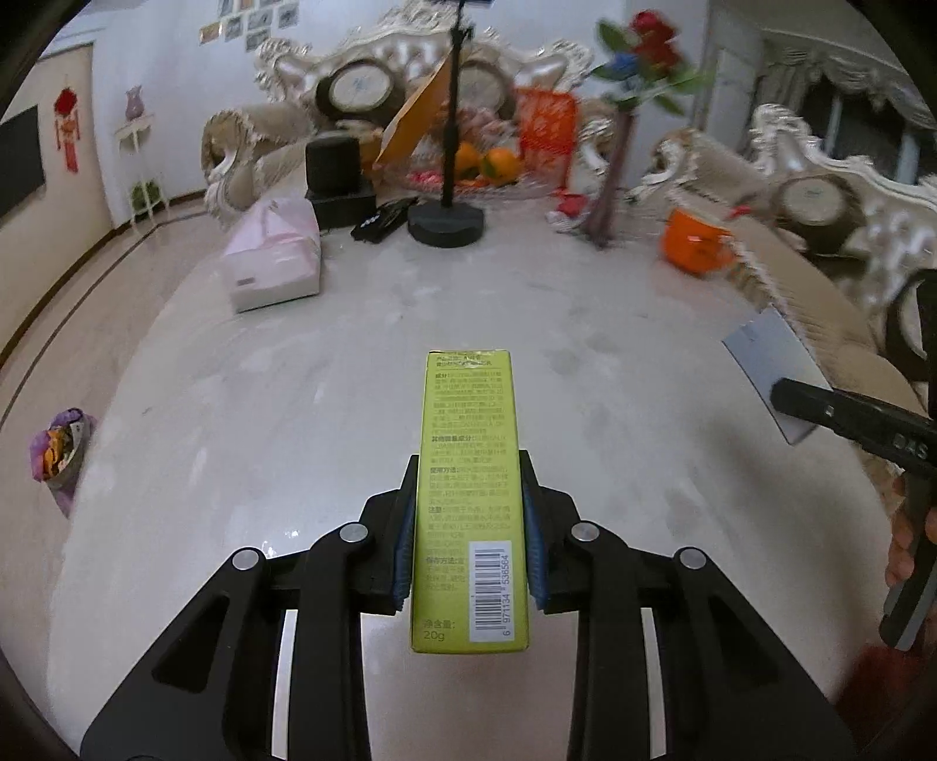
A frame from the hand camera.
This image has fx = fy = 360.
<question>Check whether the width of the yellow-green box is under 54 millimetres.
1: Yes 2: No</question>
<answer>1</answer>
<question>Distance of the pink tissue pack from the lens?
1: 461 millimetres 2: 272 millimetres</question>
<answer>2</answer>
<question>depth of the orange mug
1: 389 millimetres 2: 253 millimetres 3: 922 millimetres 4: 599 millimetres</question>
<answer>1</answer>
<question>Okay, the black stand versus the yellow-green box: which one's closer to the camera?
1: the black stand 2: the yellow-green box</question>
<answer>2</answer>
